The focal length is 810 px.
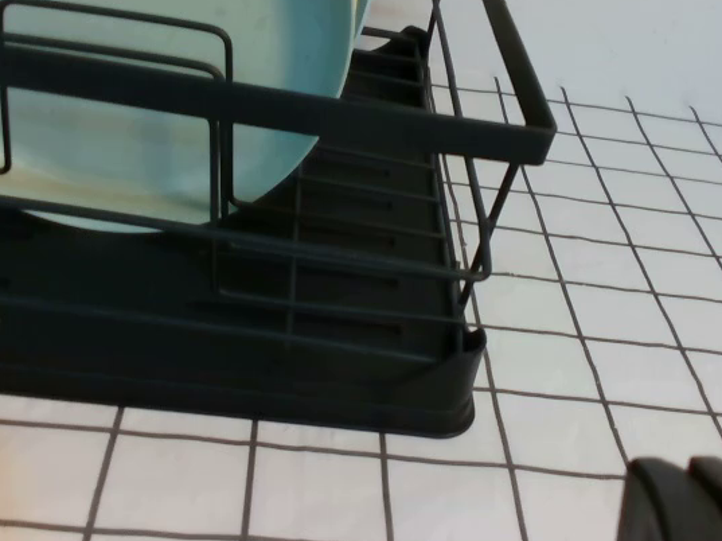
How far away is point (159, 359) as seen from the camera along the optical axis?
0.954ft

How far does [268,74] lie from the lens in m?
0.309

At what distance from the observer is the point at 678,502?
9.7 centimetres

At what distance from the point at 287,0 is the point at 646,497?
240 millimetres

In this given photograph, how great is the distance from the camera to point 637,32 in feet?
1.867

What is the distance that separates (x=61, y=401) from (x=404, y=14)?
1.118ft

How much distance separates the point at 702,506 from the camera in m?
0.097

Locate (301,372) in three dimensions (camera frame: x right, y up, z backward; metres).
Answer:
(-0.022, -0.038, -0.300)

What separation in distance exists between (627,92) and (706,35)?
0.203 feet

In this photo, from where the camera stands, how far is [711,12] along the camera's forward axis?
561 millimetres

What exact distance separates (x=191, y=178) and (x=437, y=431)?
14.0cm

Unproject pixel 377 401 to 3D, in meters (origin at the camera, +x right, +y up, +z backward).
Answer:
(0.006, -0.050, -0.307)

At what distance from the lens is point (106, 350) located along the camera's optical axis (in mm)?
288

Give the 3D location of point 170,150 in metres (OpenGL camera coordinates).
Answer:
(-0.075, 0.047, -0.320)

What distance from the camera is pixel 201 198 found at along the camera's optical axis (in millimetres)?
332

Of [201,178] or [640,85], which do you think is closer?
[201,178]

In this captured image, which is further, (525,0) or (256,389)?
(525,0)

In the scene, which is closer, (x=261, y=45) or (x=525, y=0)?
(x=261, y=45)

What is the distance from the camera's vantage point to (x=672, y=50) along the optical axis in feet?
1.900

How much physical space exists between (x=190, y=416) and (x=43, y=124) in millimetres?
125
